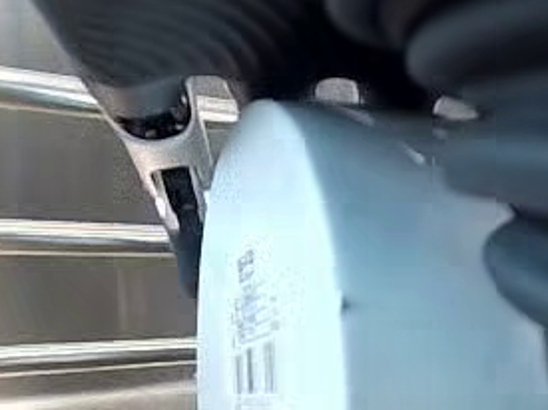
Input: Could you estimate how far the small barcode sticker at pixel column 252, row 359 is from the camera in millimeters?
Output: About 84 millimeters from the camera.
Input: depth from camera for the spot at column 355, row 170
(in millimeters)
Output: It's roughly 72 millimeters from the lens.
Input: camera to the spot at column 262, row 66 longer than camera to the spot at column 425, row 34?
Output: Yes
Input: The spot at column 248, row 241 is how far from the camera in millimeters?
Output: Somewhere near 88 millimeters.
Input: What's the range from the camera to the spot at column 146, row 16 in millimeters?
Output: It's roughly 87 millimeters from the lens.
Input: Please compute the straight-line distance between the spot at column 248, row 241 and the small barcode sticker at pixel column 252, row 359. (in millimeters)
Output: I get 17 millimeters.
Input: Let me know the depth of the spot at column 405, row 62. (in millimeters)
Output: 82 millimeters from the camera.
